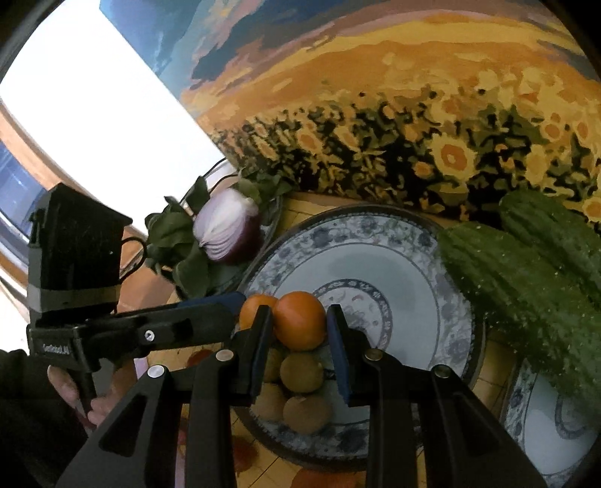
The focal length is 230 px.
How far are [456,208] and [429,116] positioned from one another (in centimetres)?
6.9

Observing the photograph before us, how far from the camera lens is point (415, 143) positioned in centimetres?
11.3

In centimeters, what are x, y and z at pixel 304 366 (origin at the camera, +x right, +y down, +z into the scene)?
(0.2, 6.2, 11.5)

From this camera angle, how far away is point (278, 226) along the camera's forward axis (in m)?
0.229

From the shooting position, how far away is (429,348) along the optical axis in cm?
10.2

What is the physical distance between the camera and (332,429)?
0.332 ft

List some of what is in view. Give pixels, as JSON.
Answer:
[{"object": "cucumbers", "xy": [526, 285]}]

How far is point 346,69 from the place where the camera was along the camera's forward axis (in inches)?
3.72

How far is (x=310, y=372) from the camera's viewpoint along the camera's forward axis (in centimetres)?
11.2

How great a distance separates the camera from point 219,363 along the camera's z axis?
0.237 ft

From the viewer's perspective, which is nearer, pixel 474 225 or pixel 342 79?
pixel 474 225

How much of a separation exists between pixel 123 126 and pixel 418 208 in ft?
1.623

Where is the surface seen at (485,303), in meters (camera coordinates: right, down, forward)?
(0.073, 0.020, 0.068)

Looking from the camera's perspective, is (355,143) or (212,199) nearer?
(355,143)

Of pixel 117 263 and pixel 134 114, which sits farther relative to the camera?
pixel 134 114

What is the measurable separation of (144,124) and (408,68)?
43.6cm

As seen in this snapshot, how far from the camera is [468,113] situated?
0.243ft

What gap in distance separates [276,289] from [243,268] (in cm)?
5.2
